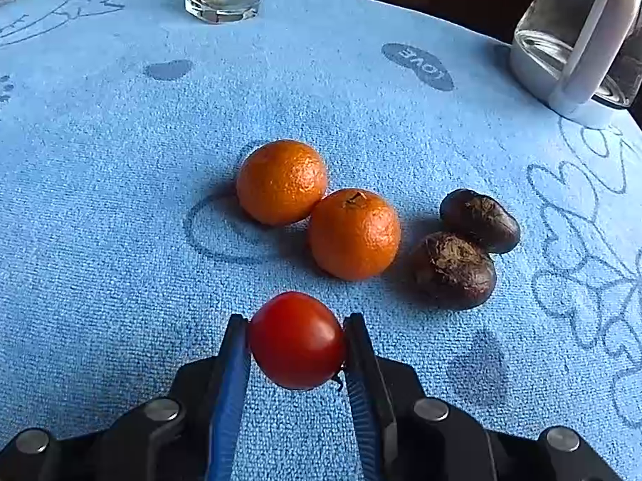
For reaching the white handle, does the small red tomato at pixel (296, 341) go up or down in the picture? up
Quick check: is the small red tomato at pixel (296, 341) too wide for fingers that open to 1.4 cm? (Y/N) Y
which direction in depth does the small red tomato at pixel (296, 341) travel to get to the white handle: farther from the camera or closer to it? farther
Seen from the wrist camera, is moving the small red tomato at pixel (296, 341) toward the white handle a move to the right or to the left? right
